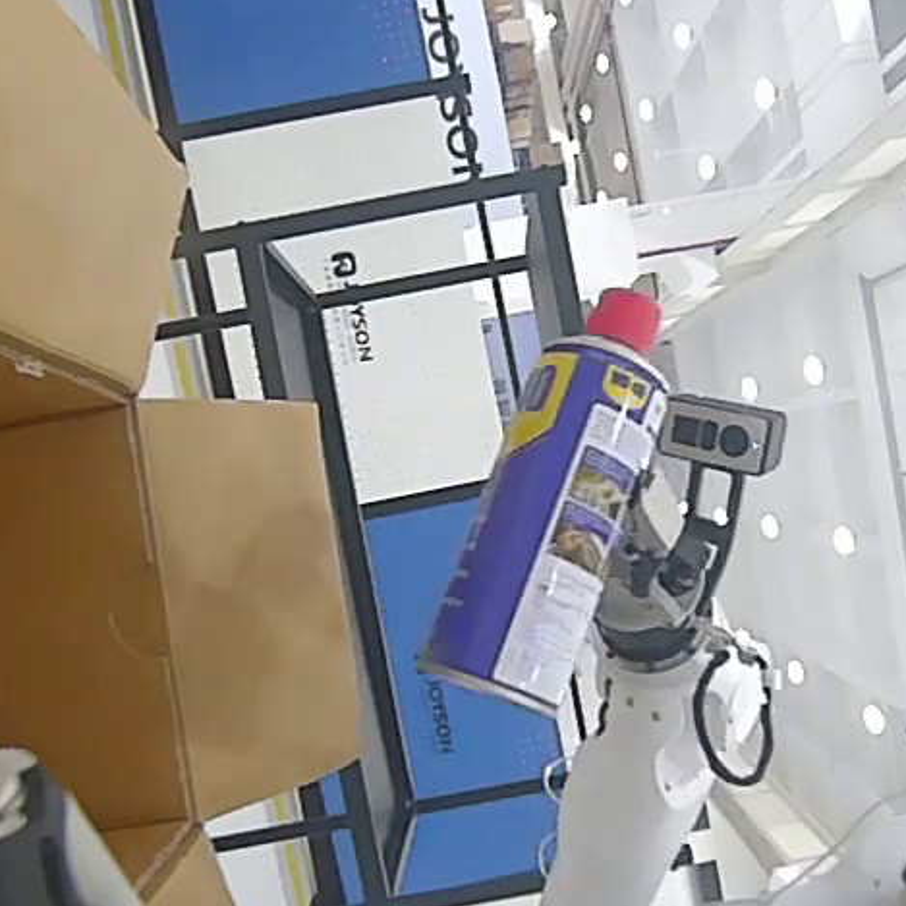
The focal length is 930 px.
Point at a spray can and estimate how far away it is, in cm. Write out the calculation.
Position in the image: (524, 594)
Endpoints: (486, 691), (632, 290)
Apparent size = √((632 - 486)² + (691 - 290)²) = 427 px
True size ≈ 19.5 cm
Distance from the camera = focal length · true size / apparent size = 930 · 19.5 / 427 = 42.5 cm
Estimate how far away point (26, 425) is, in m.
0.478
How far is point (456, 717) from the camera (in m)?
3.349
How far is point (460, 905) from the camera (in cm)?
110.3
